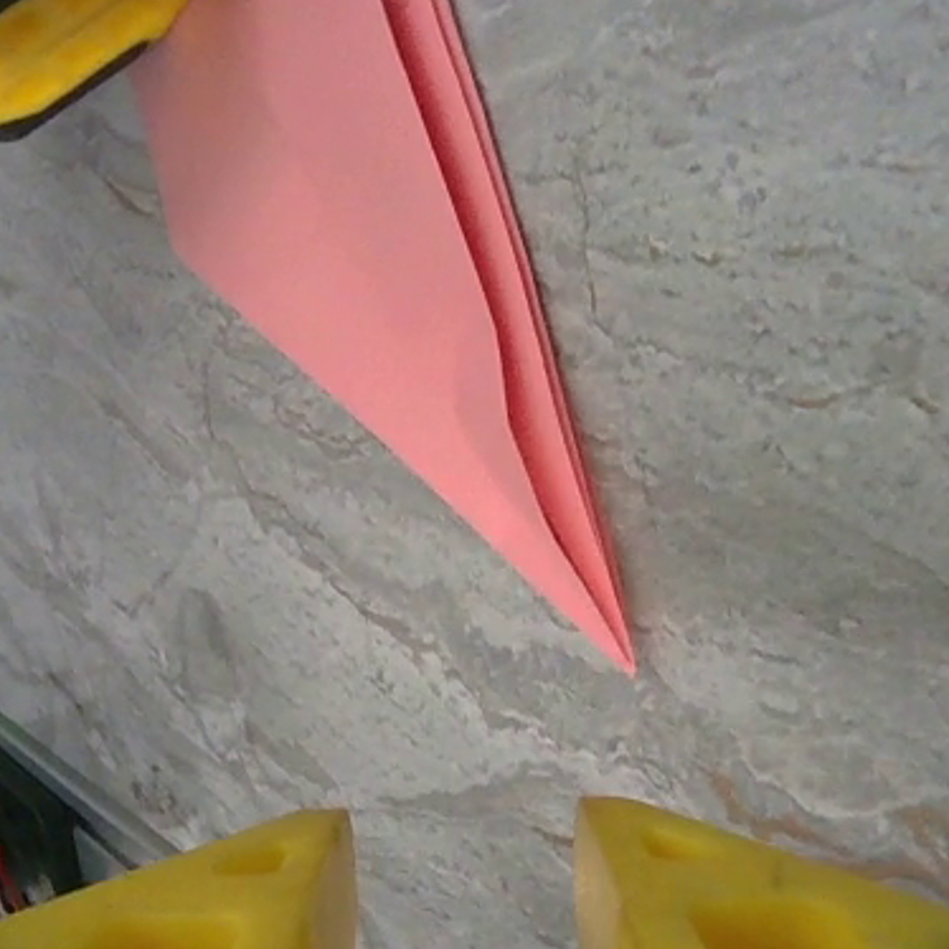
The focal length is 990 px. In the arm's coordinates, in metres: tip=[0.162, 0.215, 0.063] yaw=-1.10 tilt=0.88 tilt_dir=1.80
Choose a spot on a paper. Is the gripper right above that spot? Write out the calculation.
Paper: at (318, 133)
Spot straight below the gripper: (765, 687)
Offset right in the image ≈ -0.084 m
Offset up in the image ≈ 0.072 m
Image right, in the arm's axes = (cos(yaw), sin(yaw)) = (cos(-1.10), sin(-1.10)) = (0.454, -0.891)
Image up, in the arm's axes = (-sin(yaw), cos(yaw)) = (0.891, 0.454)
Move = offset right · image right + offset up · image up = -0.084 · (0.454, -0.891) + 0.072 · (0.891, 0.454) = (0.026, 0.108) m
Goal = tip + move = (0.162, 0.215) + (0.026, 0.108) = (0.188, 0.323) m
Distance to move = √(0.026² + 0.108²) = 0.111 m
Lined up (within 0.02 m)? 0.111 ≥ 0.02, so no
